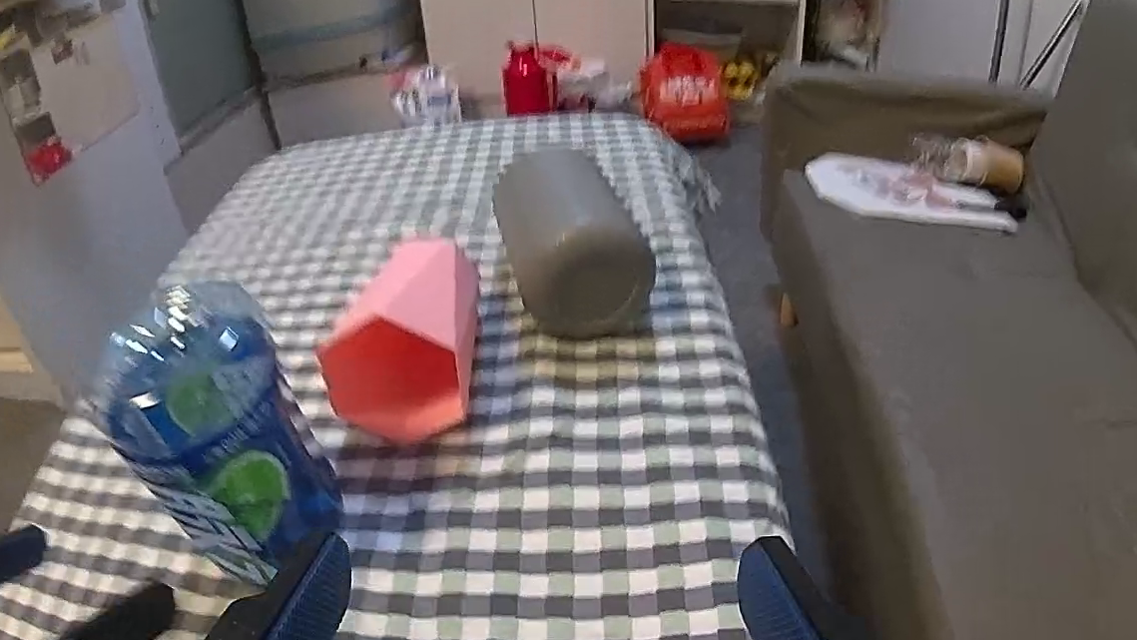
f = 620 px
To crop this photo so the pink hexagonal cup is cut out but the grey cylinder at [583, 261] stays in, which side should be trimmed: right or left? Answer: left
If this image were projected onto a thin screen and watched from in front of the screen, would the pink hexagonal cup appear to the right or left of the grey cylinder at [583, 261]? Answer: left
